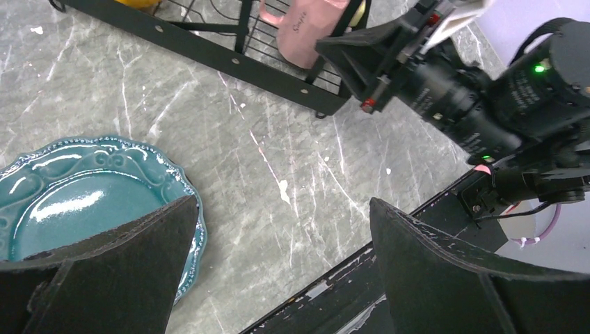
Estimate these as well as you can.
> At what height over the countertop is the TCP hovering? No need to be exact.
9 inches
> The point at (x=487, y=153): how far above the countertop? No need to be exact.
8 inches
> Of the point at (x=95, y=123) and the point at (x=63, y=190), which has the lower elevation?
the point at (x=95, y=123)
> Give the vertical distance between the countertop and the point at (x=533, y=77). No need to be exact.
11 inches
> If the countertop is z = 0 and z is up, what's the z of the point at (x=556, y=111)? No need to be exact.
11 inches
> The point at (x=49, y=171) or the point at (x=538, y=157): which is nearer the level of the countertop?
the point at (x=49, y=171)
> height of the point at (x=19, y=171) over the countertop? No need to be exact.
2 inches
